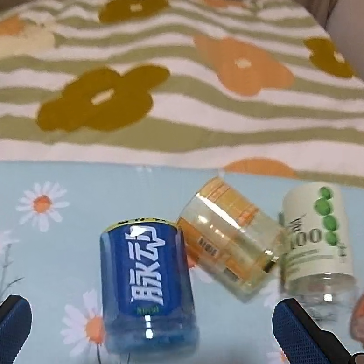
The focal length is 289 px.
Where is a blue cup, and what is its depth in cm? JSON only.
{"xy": [146, 286], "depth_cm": 17.4}
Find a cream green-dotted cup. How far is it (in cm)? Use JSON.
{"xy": [317, 244], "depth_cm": 19.4}
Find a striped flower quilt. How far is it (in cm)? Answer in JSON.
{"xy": [156, 85], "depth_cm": 58.7}
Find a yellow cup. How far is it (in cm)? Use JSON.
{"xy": [230, 244], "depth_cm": 19.9}
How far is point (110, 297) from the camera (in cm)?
17.8
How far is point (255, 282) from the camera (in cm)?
19.8
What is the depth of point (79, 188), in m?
0.277
